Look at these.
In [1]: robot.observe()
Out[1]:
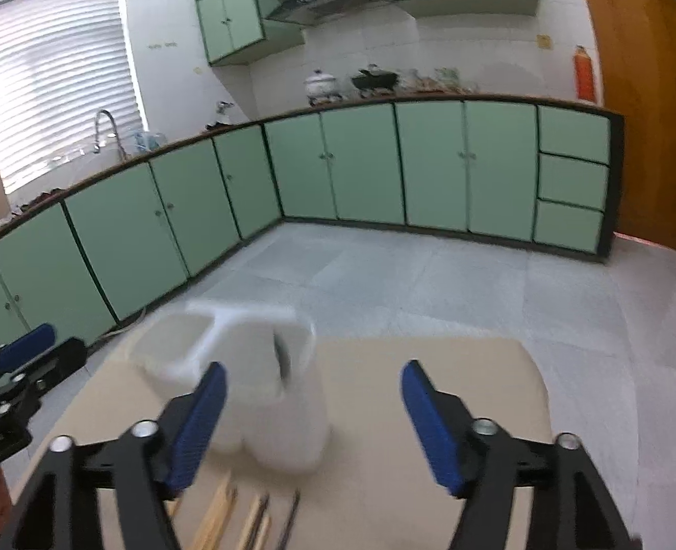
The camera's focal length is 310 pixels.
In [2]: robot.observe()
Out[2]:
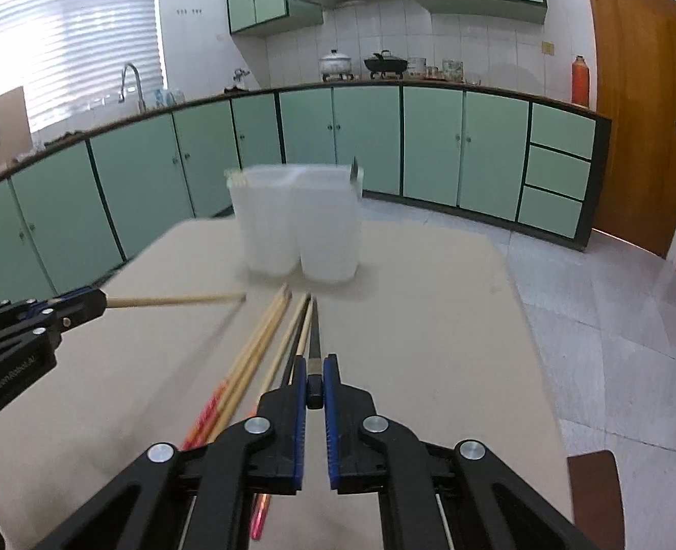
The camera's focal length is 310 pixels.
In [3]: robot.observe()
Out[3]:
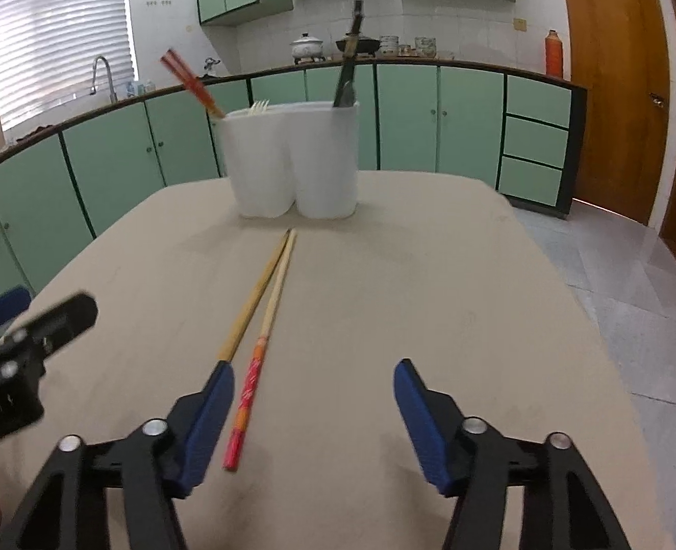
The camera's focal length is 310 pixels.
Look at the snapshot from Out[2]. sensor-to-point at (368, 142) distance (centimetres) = 185.7
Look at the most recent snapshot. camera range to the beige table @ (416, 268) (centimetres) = 25.4
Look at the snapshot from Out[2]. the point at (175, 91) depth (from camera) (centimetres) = 176.1
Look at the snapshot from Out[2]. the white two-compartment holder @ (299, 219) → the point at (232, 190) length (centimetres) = 8.6
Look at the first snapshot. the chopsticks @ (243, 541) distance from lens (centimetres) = 17.0
